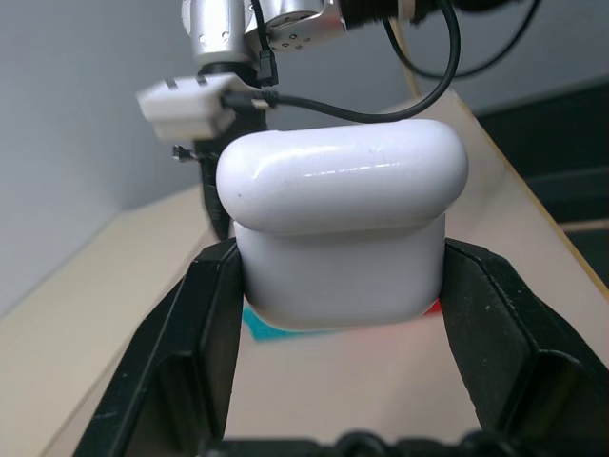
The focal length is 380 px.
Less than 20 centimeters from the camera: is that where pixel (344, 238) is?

yes

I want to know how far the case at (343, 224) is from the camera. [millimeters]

The case at (343, 224) sits about 75 millimeters away.

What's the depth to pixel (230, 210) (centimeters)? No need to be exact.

Maybe 7 centimeters.

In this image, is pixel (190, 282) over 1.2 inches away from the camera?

yes

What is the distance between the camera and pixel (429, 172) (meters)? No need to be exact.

About 0.07 meters from the camera.

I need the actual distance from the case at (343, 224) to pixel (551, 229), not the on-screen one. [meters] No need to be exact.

Around 0.26 meters, point to point.

